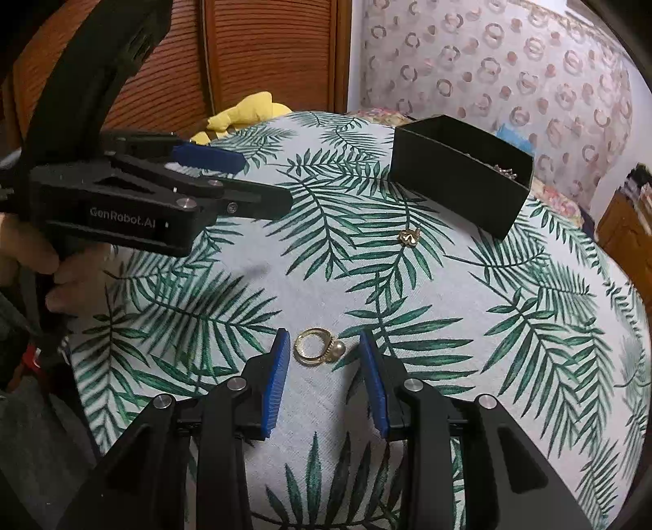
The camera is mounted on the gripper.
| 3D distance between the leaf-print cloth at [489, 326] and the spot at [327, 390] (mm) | 107 |
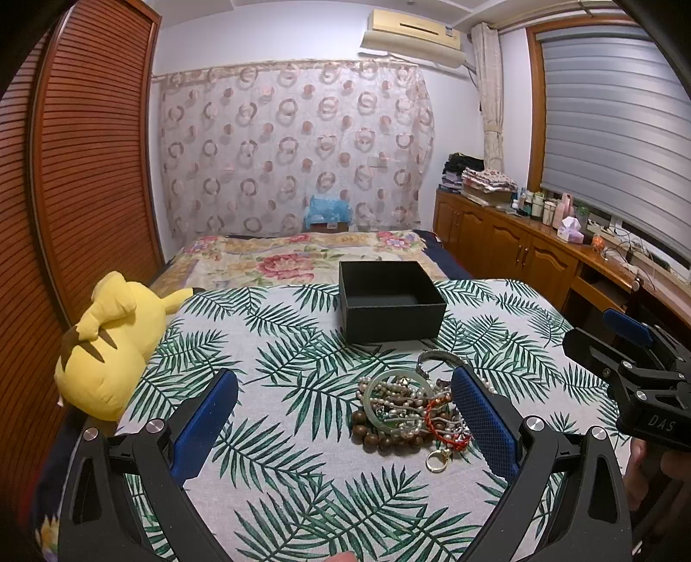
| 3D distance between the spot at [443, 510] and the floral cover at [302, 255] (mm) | 1241 |
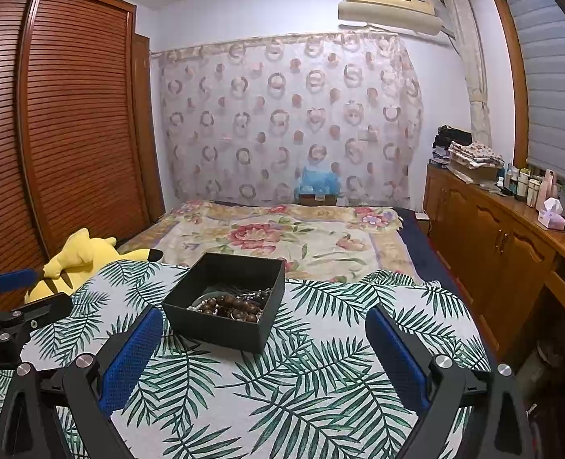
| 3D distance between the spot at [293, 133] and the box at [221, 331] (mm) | 1969 |
